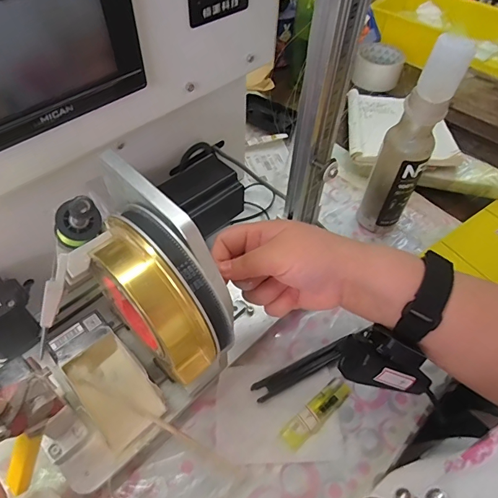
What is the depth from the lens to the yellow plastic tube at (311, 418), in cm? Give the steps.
Edge pixels: (285, 443), (346, 383)
Physical span across the line of sight ≈ 7.9 cm
Apparent span = √((346 - 285)² + (443 - 383)²) = 86 px
Focal length ≈ 400 px
Depth = focal length · physical span / apparent span = 400 · 7.9 / 86 = 36.7 cm
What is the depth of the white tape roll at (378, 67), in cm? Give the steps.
Edge pixels: (353, 67), (403, 67)
Physical span across the line of sight ≈ 8.6 cm
Apparent span = 403 - 353 = 50 px
Depth = focal length · physical span / apparent span = 400 · 8.6 / 50 = 68.8 cm
